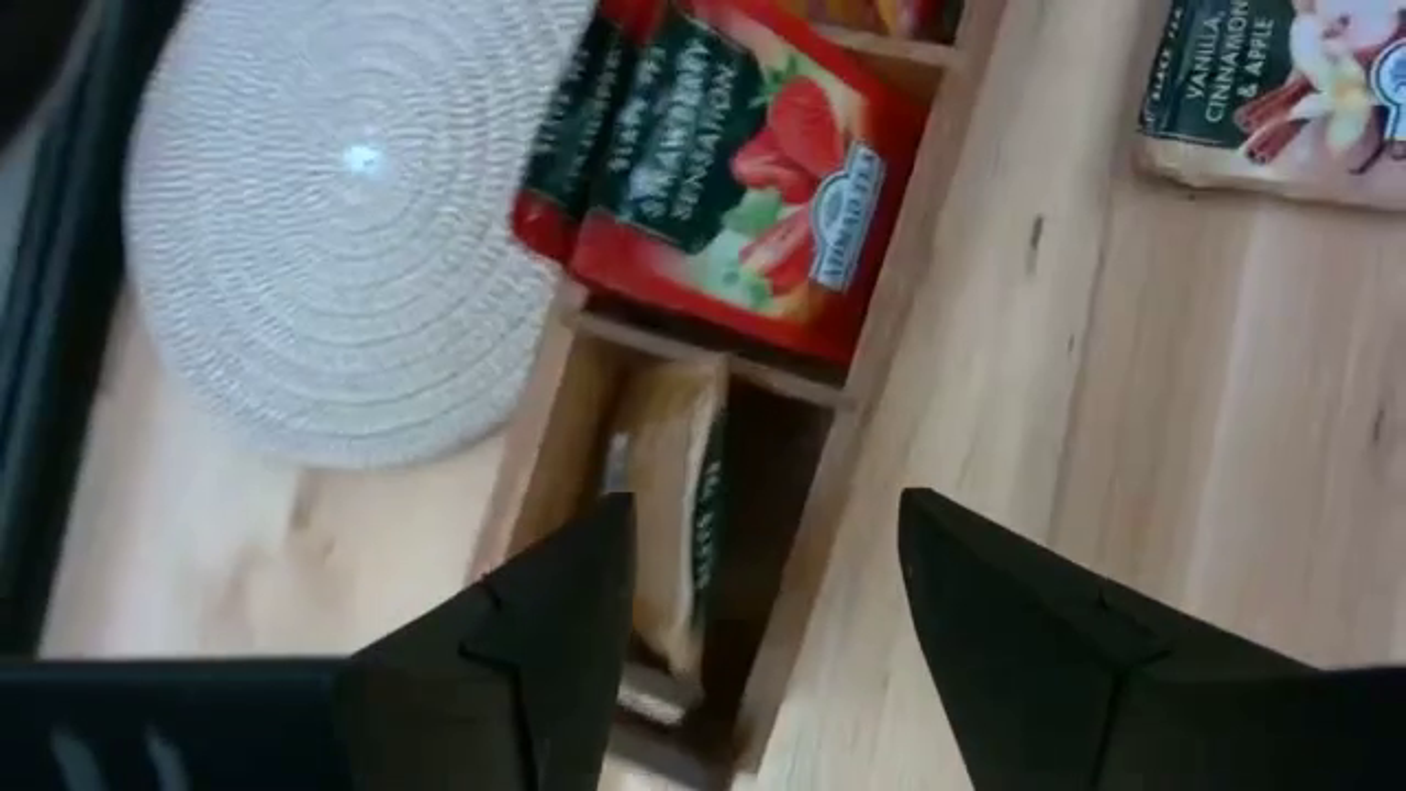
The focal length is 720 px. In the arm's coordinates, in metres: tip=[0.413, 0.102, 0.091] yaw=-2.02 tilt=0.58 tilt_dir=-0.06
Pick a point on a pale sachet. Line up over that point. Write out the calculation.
Pale sachet: pixel (675, 517)
Spot straight below the gripper: (804, 527)
Gap right in the picture: about -0.025 m
Gap up in the picture: about 0.001 m
Picture right, in the arm's axes = (cos(yaw), sin(yaw)) = (cos(-2.02), sin(-2.02)) = (-0.434, -0.901)
Picture up, in the arm's axes = (-sin(yaw), cos(yaw)) = (0.901, -0.434)
Move = gap right * picture right + gap up * picture up = -0.025 * (-0.434, -0.901) + 0.001 * (0.901, -0.434) = (0.012, 0.022) m
Target = tip + move = (0.413, 0.102) + (0.012, 0.022) = (0.425, 0.124) m
Length of the move = sqrt(0.012^2 + 0.022^2) = 0.025 m
Lined up before moving (within 0.02 m)? 0.025 >= 0.02, so no
